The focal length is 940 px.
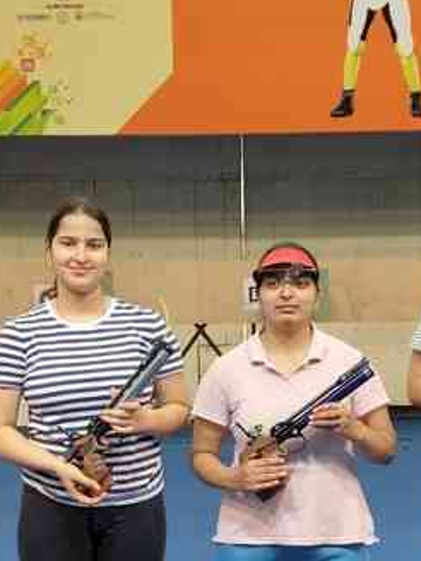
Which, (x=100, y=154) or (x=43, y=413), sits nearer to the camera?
(x=43, y=413)

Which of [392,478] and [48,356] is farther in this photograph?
[392,478]

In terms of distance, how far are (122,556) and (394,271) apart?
651 centimetres

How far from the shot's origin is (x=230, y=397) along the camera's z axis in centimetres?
219

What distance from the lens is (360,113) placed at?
753 cm

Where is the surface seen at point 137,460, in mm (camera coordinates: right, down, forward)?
(-172, 424, 2193)

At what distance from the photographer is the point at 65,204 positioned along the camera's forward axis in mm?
2326

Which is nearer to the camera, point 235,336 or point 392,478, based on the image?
point 392,478

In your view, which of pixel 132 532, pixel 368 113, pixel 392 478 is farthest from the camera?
pixel 368 113

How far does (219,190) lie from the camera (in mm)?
8667

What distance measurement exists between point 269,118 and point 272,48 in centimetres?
52

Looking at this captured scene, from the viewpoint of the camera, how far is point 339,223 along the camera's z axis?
28.3 feet

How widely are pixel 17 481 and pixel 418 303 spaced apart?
4.04 metres

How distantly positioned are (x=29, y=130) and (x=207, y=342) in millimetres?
2187

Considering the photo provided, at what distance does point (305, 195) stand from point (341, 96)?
4.25 ft

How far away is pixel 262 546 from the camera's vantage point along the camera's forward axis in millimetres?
2117

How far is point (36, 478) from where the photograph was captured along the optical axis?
220cm

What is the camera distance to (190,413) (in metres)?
2.28

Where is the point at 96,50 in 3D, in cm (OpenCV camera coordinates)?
(-87, -177, 766)

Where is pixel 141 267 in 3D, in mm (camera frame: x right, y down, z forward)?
(-613, -105, 8526)

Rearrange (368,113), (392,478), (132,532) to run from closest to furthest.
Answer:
1. (132,532)
2. (392,478)
3. (368,113)

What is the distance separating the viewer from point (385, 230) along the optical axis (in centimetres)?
860

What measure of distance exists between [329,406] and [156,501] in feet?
1.69
